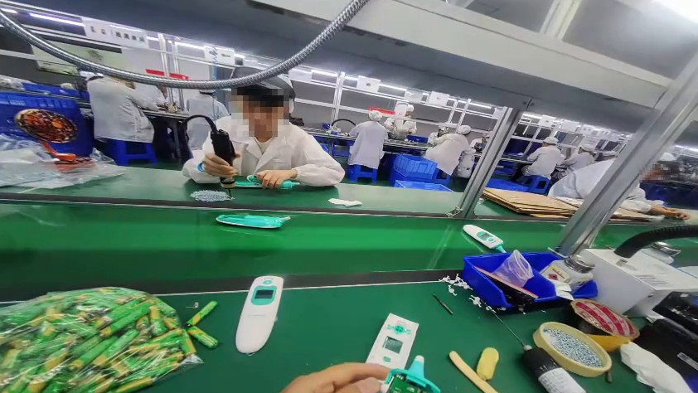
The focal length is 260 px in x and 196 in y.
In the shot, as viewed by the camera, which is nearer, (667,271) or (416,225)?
(667,271)

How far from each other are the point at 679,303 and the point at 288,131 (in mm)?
1084

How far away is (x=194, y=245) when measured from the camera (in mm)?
797

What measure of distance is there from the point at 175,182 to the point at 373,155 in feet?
9.138

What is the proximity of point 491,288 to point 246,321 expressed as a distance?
0.356 m

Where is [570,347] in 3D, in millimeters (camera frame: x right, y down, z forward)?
(315, 284, 317)

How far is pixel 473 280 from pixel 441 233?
1.347ft

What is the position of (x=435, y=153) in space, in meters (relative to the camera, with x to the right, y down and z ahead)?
(1.277, -0.815, 3.675)

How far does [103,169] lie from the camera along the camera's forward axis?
2.701 feet

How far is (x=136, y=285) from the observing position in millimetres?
807

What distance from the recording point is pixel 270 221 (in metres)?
0.589

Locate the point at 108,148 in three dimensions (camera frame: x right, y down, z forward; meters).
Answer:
(-2.552, -0.664, 3.032)

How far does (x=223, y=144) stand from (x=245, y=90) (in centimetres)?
29.1

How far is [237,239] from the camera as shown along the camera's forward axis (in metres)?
0.775

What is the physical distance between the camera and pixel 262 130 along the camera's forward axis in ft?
2.860

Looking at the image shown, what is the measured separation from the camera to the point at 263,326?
12.11 inches

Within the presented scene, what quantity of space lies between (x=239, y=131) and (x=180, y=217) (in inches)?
16.76

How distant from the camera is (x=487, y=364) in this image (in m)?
0.276

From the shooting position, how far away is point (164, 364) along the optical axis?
0.823 ft
